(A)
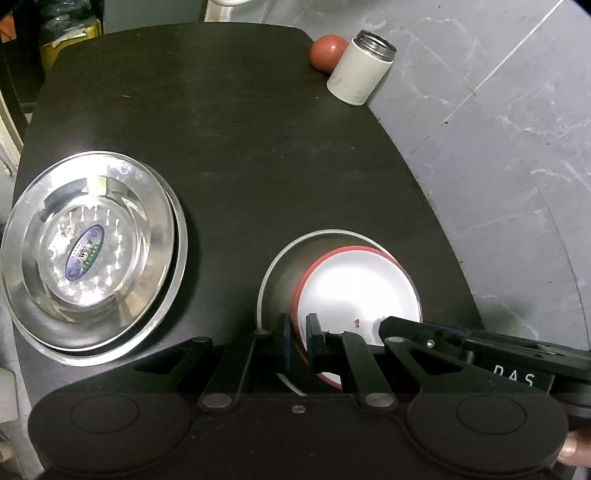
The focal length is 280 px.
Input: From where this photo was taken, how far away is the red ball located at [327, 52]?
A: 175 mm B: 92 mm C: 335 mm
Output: C
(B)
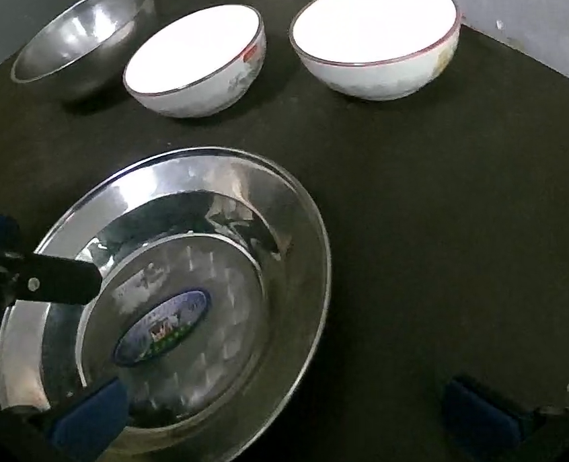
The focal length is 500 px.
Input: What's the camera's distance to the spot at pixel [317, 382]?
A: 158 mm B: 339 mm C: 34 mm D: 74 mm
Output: A
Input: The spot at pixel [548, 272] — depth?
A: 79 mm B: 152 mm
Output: B
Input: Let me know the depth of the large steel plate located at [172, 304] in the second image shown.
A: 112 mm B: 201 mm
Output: B
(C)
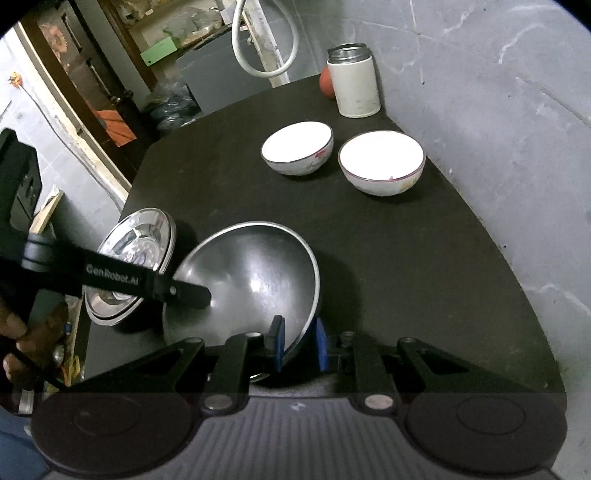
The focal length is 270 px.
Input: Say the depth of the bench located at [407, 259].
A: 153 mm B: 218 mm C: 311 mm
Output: B
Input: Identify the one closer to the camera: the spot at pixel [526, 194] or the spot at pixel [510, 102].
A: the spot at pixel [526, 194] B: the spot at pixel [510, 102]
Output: B
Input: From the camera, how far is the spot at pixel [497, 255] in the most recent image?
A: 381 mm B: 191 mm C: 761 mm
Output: B
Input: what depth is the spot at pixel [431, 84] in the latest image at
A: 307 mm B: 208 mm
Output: B
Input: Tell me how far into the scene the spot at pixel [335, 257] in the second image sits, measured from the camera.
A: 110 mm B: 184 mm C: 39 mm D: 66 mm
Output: B
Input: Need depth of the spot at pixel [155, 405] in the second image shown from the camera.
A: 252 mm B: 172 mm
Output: B
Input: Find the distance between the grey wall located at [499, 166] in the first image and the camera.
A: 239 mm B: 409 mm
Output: A
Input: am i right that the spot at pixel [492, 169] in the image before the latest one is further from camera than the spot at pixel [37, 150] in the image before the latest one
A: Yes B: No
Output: B
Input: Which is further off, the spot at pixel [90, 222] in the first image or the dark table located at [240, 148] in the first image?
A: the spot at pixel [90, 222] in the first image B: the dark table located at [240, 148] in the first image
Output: B
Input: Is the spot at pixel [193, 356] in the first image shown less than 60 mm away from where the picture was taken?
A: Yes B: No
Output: B
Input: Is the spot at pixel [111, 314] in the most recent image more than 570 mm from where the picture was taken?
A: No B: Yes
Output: A
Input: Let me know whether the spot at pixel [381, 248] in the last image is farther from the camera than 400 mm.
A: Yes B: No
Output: B
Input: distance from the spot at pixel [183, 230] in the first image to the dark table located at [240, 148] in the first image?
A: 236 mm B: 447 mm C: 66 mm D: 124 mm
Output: D
